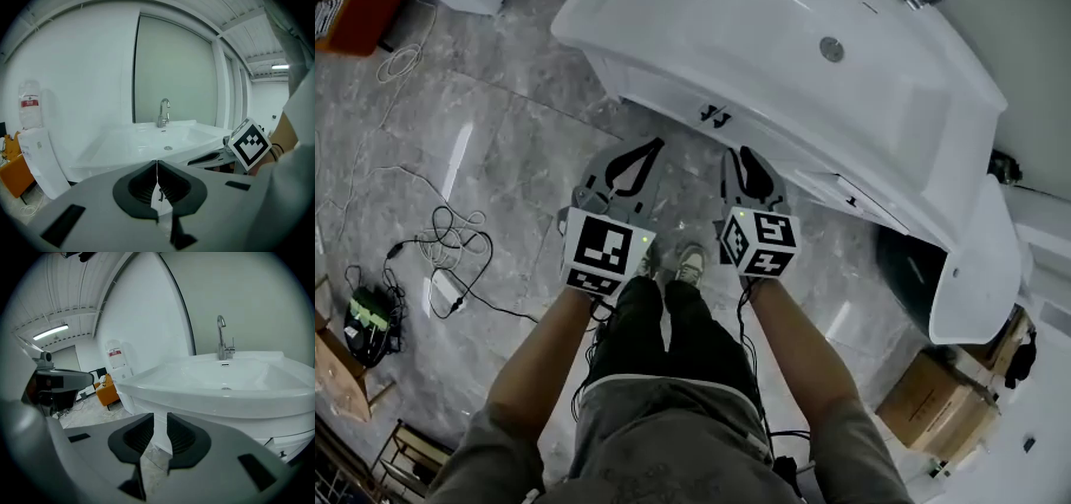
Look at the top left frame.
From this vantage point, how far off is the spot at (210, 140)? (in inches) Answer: 14.3 inches.
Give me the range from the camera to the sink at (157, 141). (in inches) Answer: 25.9 inches.
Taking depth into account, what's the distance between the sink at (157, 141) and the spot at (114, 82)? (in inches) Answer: 25.2 inches.
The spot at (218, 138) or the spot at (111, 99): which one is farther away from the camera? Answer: The spot at (111, 99).
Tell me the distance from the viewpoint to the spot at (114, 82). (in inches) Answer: 22.3 inches.
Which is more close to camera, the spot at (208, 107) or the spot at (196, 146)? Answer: The spot at (196, 146).
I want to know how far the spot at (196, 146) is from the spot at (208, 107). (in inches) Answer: 49.3 inches.
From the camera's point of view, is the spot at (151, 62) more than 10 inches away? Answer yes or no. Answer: Yes.
